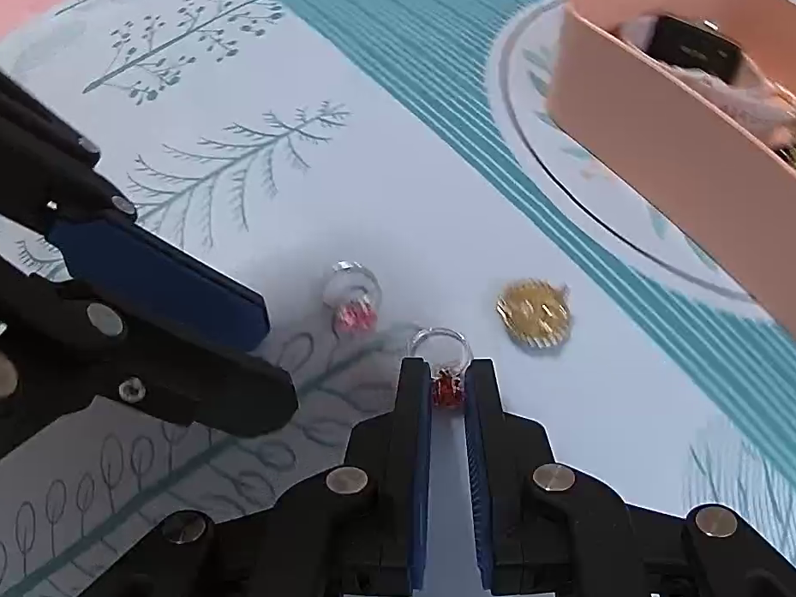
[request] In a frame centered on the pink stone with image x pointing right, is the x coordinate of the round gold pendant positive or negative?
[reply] positive
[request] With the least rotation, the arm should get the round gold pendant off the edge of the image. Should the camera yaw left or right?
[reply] left
